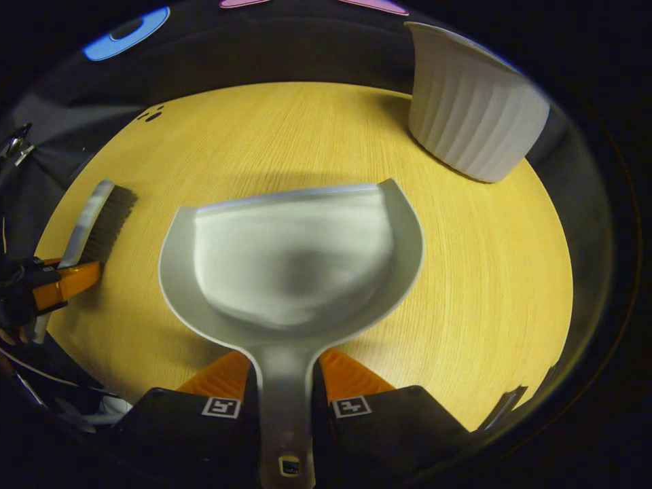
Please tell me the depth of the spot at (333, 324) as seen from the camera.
I'd say 14.0 cm.
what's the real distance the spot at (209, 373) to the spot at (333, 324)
approx 8.7 cm
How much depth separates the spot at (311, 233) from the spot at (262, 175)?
5.0 cm.
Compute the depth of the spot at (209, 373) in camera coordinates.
The camera is 8.2 cm from the spot at (209, 373).
